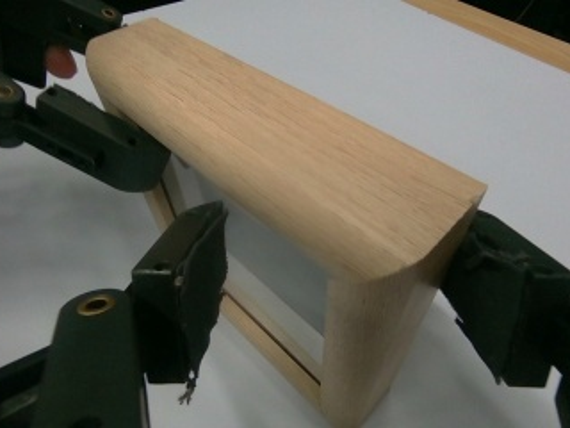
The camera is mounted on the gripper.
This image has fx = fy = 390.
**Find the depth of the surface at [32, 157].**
27.5 centimetres.

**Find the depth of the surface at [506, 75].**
32.2 centimetres.

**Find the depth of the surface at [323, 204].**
6.6 centimetres.

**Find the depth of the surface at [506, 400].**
15.7 centimetres.

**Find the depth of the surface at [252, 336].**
16.8 centimetres.

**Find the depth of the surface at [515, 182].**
23.8 centimetres.

